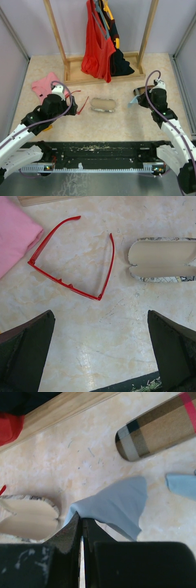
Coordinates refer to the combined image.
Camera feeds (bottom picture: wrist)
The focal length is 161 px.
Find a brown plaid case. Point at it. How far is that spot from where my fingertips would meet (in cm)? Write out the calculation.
Where the fingertips would meet: pixel (83, 513), depth ≈ 14.9 cm
Brown plaid case: pixel (165, 426), depth ≈ 21.7 cm
Forward = object depth - fingertip depth = 21.7 - 14.9 = 6.8 cm
Right of the fingertips ≈ 11.0 cm
Down from the fingertips ≈ -10.9 cm
Distance = √(forward² + right² + down²) = √(6.8² + 11.0² + (-10.9)²) = 16.9 cm
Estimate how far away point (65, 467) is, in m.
0.334
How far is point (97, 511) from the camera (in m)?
0.136
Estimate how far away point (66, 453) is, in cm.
33.7
